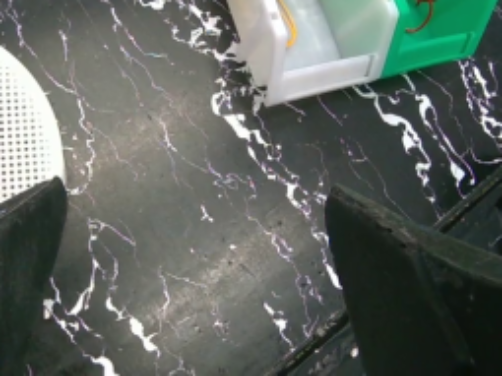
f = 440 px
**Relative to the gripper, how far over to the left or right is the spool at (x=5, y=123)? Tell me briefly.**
It comes to 11.9 cm left.

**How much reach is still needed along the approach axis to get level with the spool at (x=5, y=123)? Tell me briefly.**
10.0 cm in the pointing direction.

